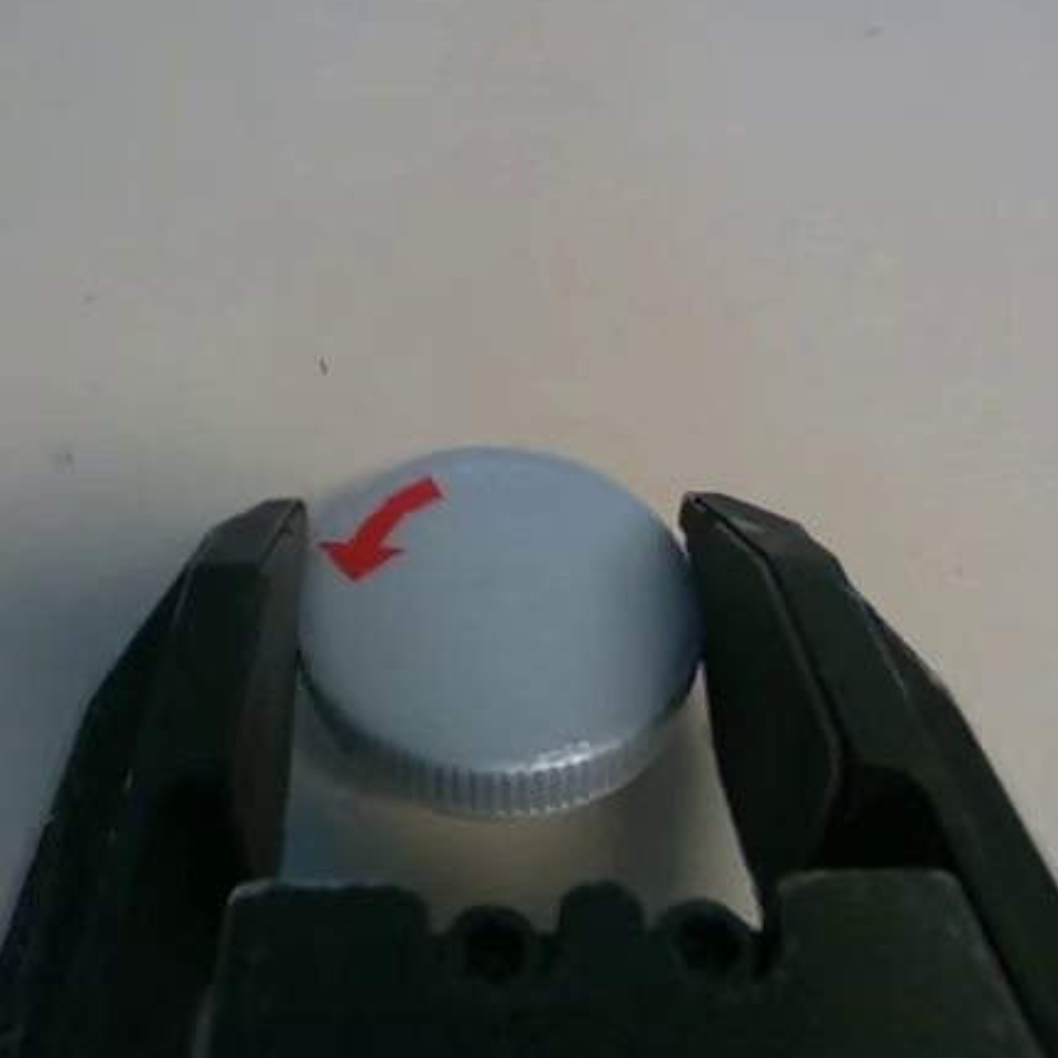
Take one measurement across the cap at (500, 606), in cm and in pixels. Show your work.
Physical span: about 4.5 cm
Edges: (500, 450), (500, 816)
Span in the image = 816 - 450 = 366 px
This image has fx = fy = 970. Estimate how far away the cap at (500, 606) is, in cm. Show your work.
Depth = focal length * physical span / span in the image = 970 * 4.5 / 366 = 11.9 cm
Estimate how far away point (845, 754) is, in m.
0.078
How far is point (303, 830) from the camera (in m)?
0.122
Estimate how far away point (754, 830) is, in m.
0.095
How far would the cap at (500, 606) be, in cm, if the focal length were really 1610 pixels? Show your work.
Depth = focal length * physical span / span in the image = 1610 * 4.5 / 366 = 19.8 cm
